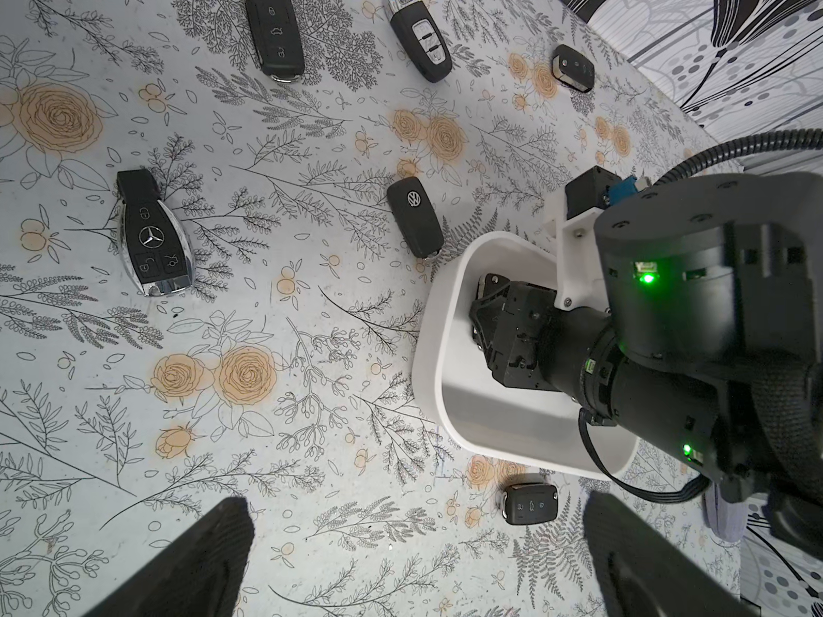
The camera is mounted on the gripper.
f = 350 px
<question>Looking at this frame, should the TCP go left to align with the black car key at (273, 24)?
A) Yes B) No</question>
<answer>A</answer>
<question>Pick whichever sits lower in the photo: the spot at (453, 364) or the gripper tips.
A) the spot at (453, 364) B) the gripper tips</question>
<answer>B</answer>
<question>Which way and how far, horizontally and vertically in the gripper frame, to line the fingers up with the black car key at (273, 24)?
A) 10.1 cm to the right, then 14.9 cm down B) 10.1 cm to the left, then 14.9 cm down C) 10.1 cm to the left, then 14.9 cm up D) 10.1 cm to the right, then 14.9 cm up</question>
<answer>C</answer>
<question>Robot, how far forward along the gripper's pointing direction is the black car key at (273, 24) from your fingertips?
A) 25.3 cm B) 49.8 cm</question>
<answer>A</answer>
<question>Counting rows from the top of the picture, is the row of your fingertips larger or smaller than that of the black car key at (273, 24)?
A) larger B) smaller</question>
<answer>A</answer>
